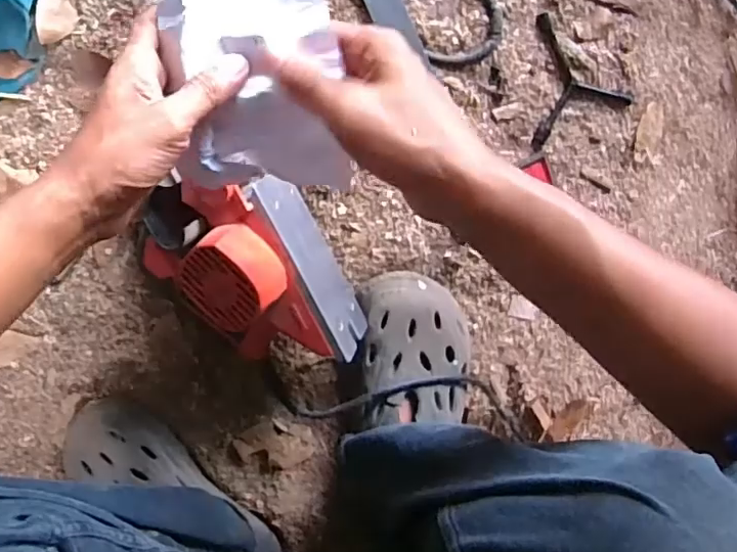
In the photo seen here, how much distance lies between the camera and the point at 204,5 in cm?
33.2

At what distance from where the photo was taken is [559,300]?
1.100 feet

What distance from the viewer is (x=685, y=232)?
27.48 inches

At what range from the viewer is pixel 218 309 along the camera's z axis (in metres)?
0.479

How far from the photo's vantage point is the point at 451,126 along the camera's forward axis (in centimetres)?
30.8

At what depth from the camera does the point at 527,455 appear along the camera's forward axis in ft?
1.154

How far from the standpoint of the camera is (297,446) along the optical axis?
0.635 m
